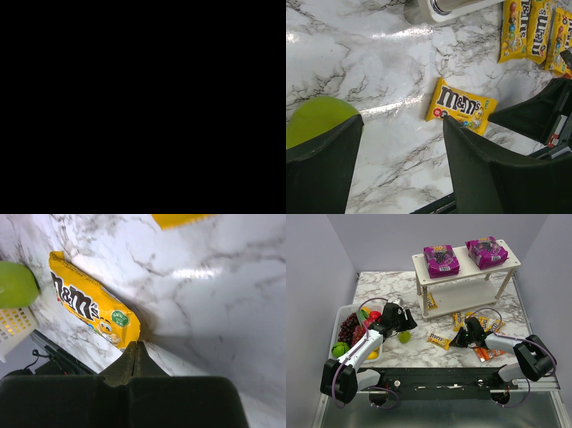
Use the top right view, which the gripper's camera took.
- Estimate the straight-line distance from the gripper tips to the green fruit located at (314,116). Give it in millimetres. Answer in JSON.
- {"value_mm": 78}
